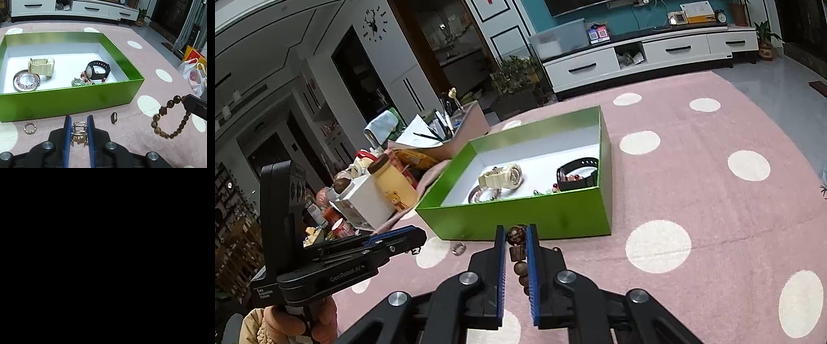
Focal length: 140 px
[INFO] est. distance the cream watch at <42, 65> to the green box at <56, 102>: 10 centimeters.
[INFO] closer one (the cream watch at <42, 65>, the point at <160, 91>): The cream watch at <42, 65>.
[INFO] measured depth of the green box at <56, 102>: 20 centimeters.
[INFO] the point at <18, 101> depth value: 17 centimeters.
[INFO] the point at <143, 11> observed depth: 244 centimeters.
